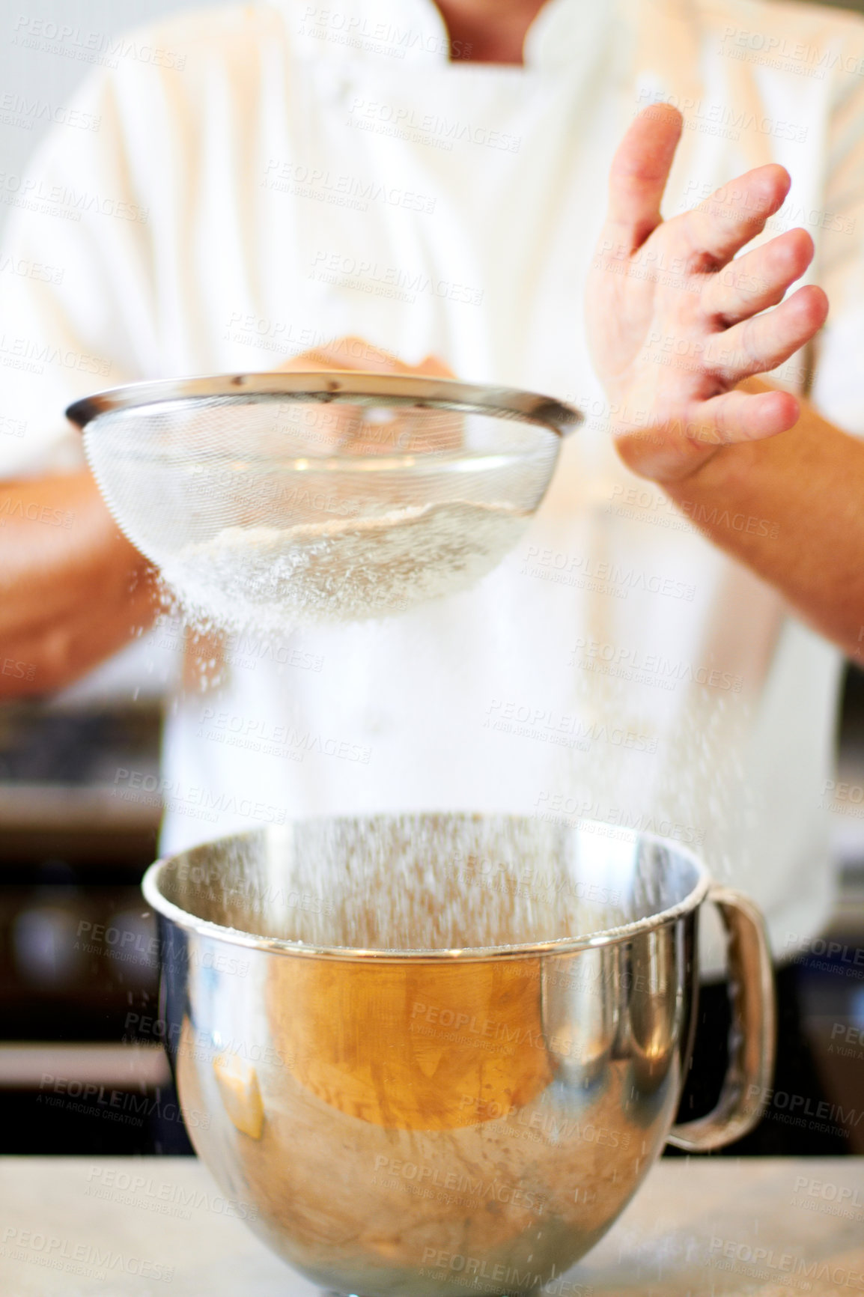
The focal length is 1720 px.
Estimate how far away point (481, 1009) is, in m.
0.61
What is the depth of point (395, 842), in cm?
78.1
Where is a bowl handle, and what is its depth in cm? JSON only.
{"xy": [741, 1033], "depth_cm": 71.5}
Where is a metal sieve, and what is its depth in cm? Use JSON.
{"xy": [320, 488], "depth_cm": 71.6}
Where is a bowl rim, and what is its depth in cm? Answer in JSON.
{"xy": [449, 952], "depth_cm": 59.6}
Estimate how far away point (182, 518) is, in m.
0.72
